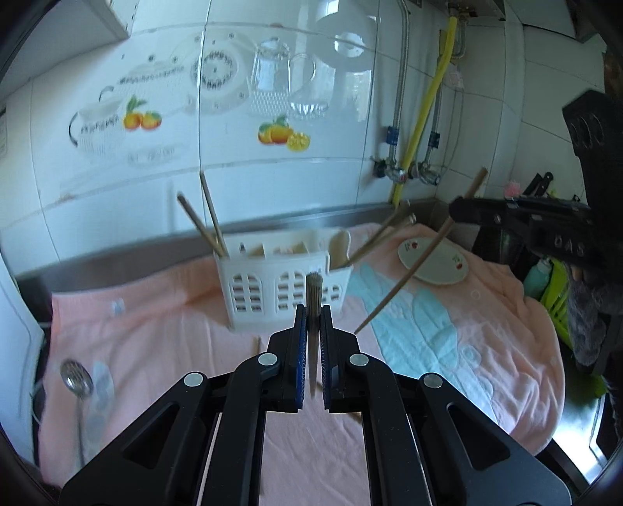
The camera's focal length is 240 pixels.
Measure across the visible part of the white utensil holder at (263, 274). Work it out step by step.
Real span ≈ 18.6 cm
Edges: (221, 285), (350, 276)
Span in the image = √((350 - 221)² + (285 - 276)²) = 129 px
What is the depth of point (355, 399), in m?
0.07
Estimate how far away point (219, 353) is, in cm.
31.4
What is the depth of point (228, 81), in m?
0.28
